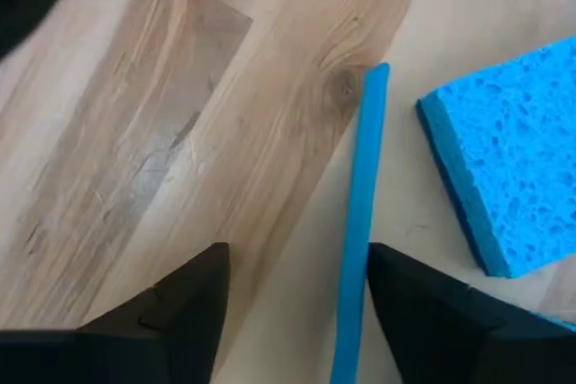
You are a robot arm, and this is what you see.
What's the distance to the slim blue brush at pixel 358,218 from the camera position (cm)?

10.3 cm

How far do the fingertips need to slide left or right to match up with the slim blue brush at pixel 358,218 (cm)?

right: 1.6 cm

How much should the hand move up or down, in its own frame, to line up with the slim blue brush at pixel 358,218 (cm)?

up: 1.5 cm

